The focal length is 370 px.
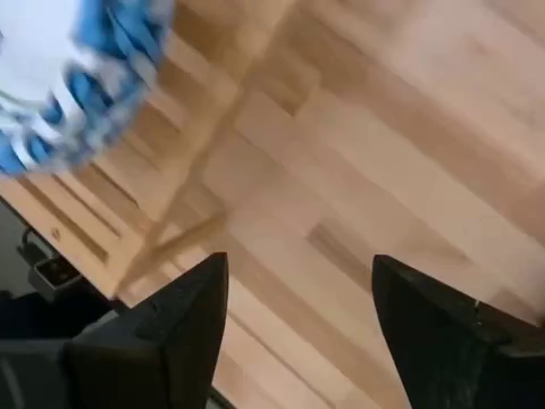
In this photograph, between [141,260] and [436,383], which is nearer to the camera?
[436,383]

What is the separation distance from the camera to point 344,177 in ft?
1.137

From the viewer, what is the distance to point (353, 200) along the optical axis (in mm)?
348

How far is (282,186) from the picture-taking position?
1.217 ft

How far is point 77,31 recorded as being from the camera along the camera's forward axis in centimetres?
14.5

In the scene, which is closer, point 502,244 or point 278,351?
point 502,244

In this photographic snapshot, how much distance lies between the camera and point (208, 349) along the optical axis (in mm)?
85

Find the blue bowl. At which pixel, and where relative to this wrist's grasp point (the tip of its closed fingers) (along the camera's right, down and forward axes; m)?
(26,68), offset (-0.150, -0.096, 0.098)

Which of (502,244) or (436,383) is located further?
(502,244)

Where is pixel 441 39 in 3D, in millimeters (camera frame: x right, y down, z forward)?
(134, -132, 294)

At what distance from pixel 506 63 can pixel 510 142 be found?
0.061 m

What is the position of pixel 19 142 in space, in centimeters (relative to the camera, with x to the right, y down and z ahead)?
(-11.6, -2.8, 16.7)

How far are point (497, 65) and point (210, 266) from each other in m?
0.294

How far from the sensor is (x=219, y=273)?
93 mm

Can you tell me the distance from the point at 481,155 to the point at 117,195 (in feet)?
0.932

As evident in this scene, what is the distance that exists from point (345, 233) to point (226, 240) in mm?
132

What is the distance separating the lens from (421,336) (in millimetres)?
78

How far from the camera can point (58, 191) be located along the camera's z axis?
273 mm
